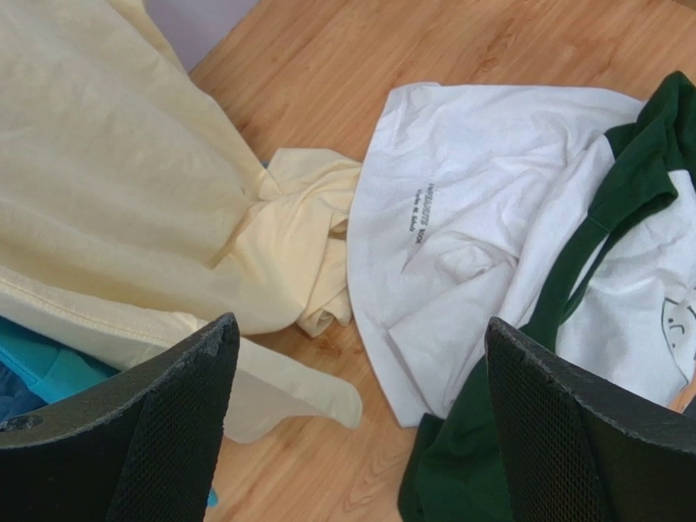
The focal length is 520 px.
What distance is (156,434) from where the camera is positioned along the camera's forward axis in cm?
9.3

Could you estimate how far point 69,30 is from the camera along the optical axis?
14.20 inches

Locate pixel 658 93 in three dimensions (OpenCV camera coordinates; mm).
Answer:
(282, -152, 461)

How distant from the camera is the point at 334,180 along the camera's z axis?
1.760ft

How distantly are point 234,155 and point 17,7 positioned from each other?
0.844 feet

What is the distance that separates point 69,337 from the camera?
0.260 m

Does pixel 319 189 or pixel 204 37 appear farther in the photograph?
pixel 204 37

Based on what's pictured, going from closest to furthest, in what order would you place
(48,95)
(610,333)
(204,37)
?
(48,95) → (610,333) → (204,37)

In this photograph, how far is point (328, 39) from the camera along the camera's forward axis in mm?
681

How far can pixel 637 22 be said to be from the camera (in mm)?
572

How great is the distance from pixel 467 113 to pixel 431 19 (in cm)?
16.2

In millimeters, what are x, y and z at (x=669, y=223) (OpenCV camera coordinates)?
(283, -33, 447)

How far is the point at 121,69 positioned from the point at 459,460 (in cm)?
40.4

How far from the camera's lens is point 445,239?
20.21 inches

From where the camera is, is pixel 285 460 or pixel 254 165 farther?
pixel 254 165

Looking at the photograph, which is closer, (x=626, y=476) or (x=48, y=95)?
(x=626, y=476)

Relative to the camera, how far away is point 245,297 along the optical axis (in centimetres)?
46.9

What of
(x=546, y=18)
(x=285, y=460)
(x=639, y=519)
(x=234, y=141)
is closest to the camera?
(x=639, y=519)

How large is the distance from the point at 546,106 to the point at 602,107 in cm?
5.6

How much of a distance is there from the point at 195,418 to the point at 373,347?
0.400 m

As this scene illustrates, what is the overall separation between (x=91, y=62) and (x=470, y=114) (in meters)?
0.379

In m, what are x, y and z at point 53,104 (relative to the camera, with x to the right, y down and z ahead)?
(-0.171, -0.091, 0.304)

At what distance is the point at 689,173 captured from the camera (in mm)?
458
